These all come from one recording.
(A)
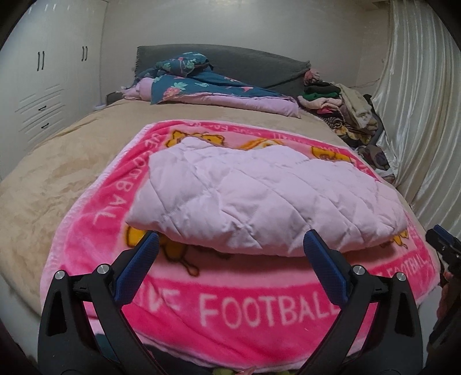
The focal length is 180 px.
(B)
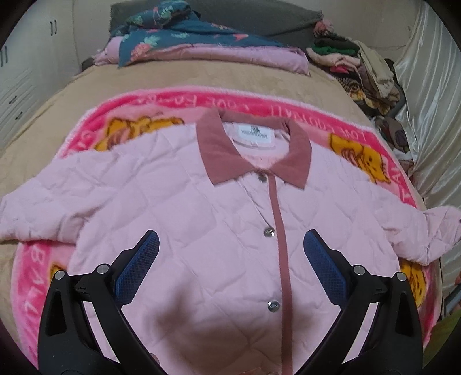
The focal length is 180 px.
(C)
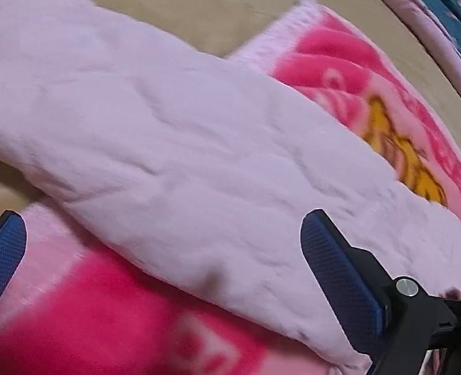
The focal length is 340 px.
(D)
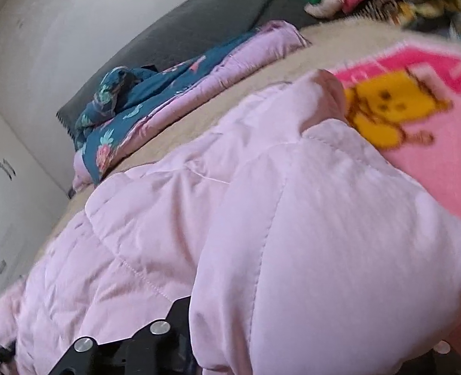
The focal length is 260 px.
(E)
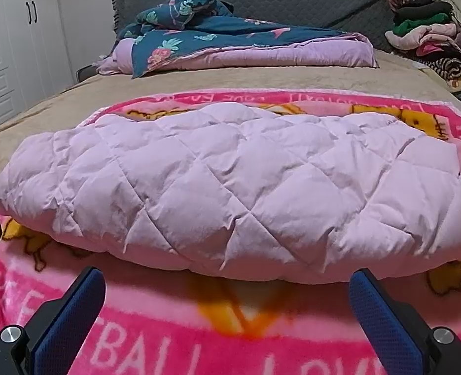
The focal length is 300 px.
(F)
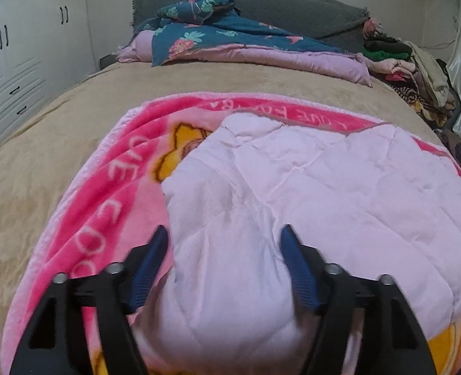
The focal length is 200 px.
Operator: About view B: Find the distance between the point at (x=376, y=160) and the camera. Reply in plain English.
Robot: Close to 15.8 inches.
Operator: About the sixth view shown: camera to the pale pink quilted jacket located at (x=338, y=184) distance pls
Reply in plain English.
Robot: It's about 5.9 inches away.
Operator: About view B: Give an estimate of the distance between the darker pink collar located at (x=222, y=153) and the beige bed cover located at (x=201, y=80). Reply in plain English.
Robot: Roughly 19.7 inches in a straight line.
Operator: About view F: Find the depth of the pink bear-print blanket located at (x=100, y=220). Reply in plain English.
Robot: 8.1 inches.
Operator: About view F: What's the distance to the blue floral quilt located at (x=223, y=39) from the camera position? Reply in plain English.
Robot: The depth is 31.8 inches.
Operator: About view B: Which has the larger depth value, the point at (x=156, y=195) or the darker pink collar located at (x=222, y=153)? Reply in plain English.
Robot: The darker pink collar located at (x=222, y=153), it's more distant.
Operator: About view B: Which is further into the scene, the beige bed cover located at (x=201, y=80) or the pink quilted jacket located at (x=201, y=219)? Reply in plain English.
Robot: That would be the beige bed cover.
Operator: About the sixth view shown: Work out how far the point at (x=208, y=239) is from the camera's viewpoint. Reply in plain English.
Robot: 4.3 inches.
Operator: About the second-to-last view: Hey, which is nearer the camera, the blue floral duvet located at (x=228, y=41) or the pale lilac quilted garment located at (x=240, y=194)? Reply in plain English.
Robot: That's the pale lilac quilted garment.
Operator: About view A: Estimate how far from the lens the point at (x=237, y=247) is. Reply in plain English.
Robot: Its depth is about 8.9 inches.
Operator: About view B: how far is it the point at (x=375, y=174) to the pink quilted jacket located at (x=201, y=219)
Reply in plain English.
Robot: roughly 19.1 inches
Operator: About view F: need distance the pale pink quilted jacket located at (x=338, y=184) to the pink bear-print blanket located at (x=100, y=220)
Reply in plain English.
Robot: approx 10.2 inches
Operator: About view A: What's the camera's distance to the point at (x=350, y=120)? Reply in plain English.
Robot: Maybe 59.2 inches.
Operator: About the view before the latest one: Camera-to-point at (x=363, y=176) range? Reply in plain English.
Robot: Depth: 10.2 inches.
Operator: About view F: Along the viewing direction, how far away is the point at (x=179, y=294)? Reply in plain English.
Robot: The camera is 3.6 inches from the point at (x=179, y=294).
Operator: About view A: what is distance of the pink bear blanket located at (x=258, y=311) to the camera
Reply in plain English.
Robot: The depth is 7.9 inches.
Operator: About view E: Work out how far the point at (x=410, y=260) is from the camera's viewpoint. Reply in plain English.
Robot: 8.0 inches, roughly.
